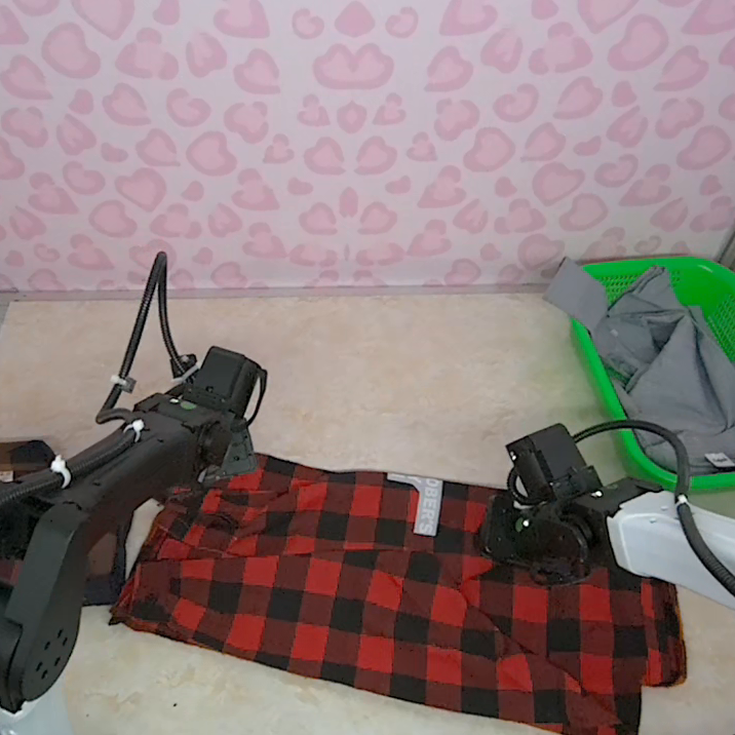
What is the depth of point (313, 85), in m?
0.999
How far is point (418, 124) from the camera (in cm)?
104.3
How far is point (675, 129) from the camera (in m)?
1.051
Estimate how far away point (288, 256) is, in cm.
121.7
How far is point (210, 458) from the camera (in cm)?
70.8
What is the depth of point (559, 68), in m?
0.983
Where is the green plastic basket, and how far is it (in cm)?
(703, 285), 113.4 cm
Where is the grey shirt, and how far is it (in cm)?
(695, 408), 103.8 cm
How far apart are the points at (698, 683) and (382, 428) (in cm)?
47.4
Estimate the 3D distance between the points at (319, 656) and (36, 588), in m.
0.452
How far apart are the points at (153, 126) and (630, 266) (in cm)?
71.4
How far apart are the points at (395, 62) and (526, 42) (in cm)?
16.3
